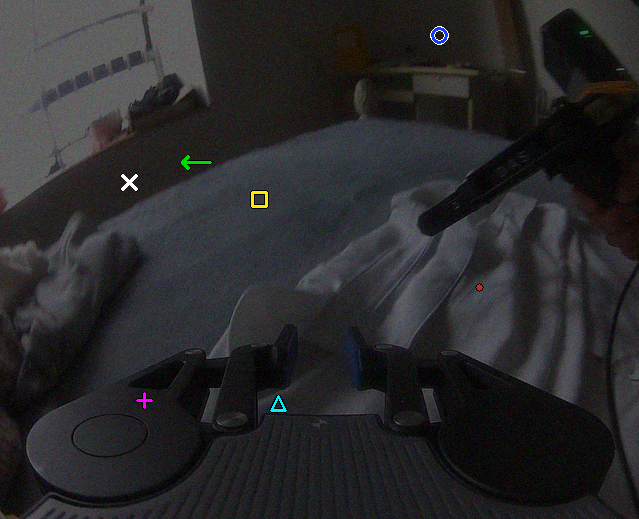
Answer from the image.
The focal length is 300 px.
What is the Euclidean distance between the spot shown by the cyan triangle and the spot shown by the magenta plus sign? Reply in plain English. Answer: Roughly 11.5 centimetres in a straight line.
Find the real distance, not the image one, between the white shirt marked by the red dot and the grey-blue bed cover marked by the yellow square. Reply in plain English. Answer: 33.7 centimetres or so.
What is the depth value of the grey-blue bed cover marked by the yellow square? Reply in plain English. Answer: About 44.2 centimetres.
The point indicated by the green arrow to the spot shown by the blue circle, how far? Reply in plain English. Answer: Somewhere around 151.3 centimetres.
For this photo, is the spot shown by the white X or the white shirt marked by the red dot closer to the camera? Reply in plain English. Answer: The white shirt marked by the red dot is nearer the lens.
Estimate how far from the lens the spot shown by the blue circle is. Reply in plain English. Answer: Its depth is about 121.2 centimetres.
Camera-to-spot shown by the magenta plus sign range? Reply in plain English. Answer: Roughly 6.0 centimetres.
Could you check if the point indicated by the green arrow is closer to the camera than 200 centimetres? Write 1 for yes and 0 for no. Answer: 1
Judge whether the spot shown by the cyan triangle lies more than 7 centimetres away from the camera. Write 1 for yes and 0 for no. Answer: 1
